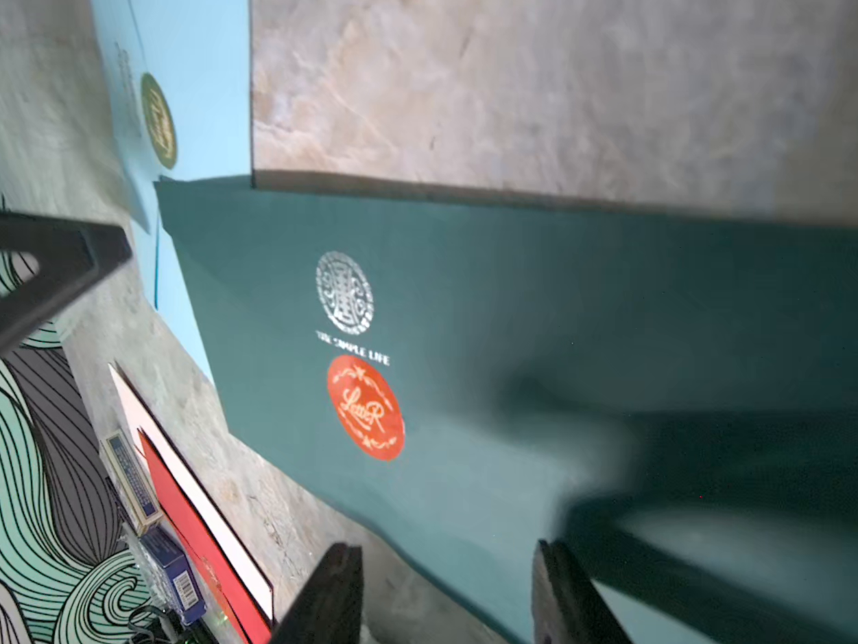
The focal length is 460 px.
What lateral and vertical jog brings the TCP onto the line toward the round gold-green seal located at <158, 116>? left: 10.1 centimetres, up: 7.0 centimetres
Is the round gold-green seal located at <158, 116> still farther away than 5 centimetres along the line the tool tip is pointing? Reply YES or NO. YES
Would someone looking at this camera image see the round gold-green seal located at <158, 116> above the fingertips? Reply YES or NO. YES
